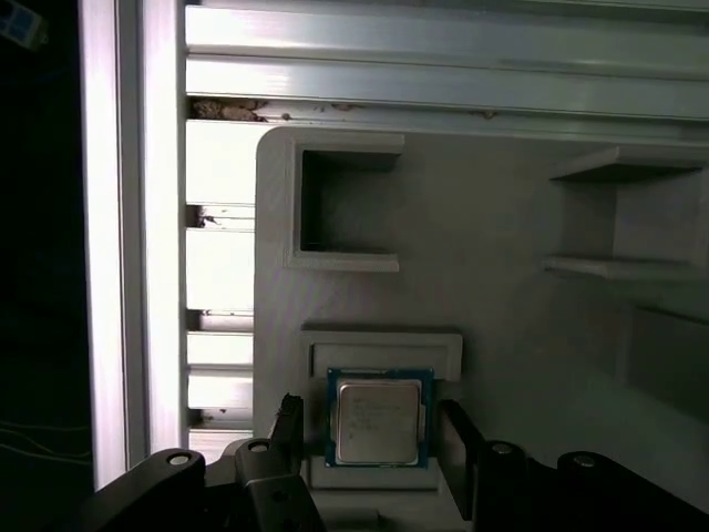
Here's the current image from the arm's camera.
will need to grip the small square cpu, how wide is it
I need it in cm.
About 3.6 cm
